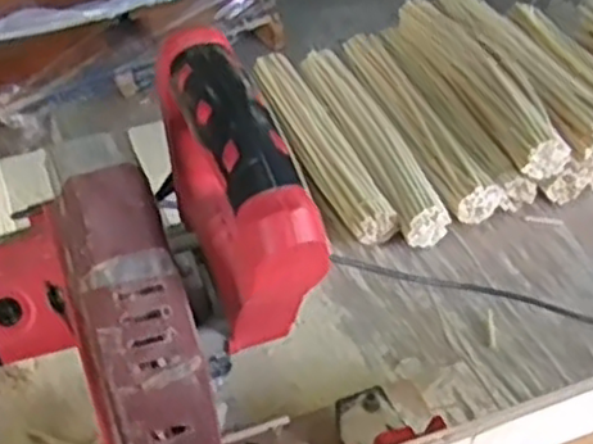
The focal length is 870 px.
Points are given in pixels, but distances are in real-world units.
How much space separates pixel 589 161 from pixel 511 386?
1.069 ft

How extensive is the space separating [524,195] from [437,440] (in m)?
0.519

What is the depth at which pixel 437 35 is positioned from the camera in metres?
1.213

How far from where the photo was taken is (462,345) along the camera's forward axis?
0.932 m

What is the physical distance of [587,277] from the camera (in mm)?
994

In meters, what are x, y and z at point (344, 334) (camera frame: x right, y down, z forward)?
(0.053, 0.123, 0.947)

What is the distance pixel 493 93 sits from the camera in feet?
3.622

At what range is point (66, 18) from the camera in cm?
244.1

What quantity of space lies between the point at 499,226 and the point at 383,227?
0.152 meters

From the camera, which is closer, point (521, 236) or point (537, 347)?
point (537, 347)

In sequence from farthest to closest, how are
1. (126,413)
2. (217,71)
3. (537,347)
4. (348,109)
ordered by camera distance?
(348,109)
(537,347)
(217,71)
(126,413)

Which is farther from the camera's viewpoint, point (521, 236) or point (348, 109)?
point (348, 109)

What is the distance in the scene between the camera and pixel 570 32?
1.325 meters

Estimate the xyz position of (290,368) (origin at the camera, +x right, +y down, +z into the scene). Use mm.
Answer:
(-6, 156, 916)

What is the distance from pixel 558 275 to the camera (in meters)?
1.001

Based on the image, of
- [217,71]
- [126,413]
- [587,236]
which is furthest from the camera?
[587,236]

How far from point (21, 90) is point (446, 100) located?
63.63 inches

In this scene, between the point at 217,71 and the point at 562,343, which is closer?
the point at 217,71

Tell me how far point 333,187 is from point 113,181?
672 mm

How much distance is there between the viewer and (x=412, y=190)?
1047mm

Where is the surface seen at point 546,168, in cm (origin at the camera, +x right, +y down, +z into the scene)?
(29.7, -6.3, 103.2)

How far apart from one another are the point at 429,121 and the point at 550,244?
22.8 centimetres

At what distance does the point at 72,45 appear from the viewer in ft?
8.216
